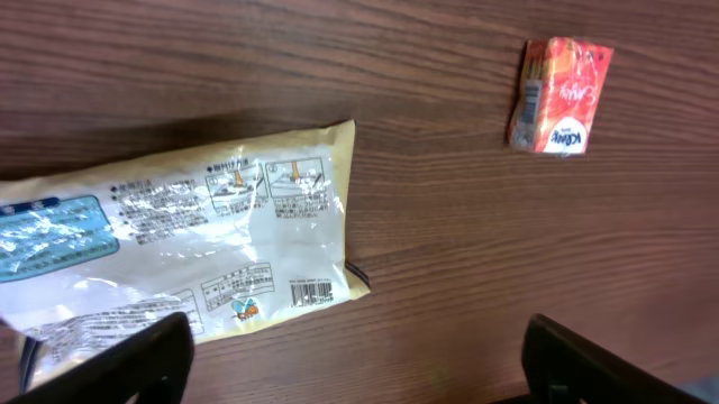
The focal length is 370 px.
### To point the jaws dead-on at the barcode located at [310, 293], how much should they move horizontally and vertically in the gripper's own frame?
Move the gripper 2.9 cm left and 7.8 cm down.

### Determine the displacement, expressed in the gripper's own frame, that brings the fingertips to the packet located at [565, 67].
Measured from the fingertips in the tool frame, the packet located at [565, 67] lies 13.5 cm right, 5.2 cm up and 17.9 cm forward.

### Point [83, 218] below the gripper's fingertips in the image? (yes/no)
No.

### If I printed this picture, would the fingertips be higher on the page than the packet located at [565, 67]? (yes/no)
No.

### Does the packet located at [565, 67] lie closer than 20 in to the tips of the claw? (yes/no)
yes

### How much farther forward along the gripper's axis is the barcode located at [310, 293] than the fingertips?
11.3 cm in the pointing direction.

